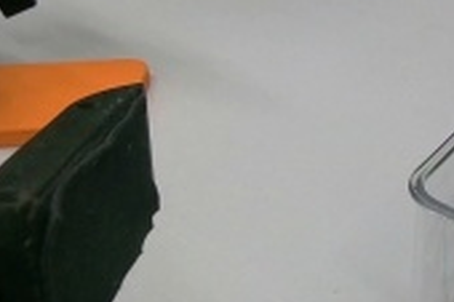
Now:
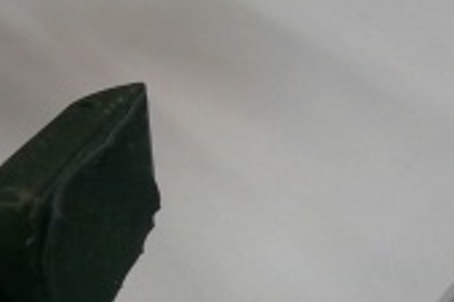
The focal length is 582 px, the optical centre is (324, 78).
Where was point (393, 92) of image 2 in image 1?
[400, 64]
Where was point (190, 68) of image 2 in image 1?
[207, 72]
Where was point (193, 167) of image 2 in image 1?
[221, 143]
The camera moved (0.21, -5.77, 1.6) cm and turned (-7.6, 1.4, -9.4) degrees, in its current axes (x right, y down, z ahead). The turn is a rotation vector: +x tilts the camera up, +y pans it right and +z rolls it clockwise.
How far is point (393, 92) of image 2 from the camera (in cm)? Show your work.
Same point in image 1: (400, 64)
Lens distortion: small
Corrected for the turn = (400, 64) rotated by (7.6, -1.4, 9.4) degrees = (394, -2)
Parallax in y = -2 − 92 = -94 px
Pixels from centre = -2 − 78 = -80 px
Depth = (focal length × move down − pixels from centre × move ahead) / parallax = (582 × (-5.77) − (-80) × 1.6) / (-94) = (-3358.14 − (-128)) / (-94) = -3230.14 / (-94) = 34.4 cm
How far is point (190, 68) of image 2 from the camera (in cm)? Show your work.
Same point in image 1: (207, 72)
Lens distortion: small
Corrected for the turn = (207, 72) rotated by (7.6, -1.4, 9.4) degrees = (200, -26)
Parallax in y = -26 − 68 = -94 px
Pixels from centre = -26 − 78 = -104 px
Depth = (focal length × move down − pixels from centre × move ahead) / parallax = (582 × (-5.77) − (-104) × 1.6) / (-94) = (-3358.14 − (-166.4)) / (-94) = -3191.74 / (-94) = 34.0 cm
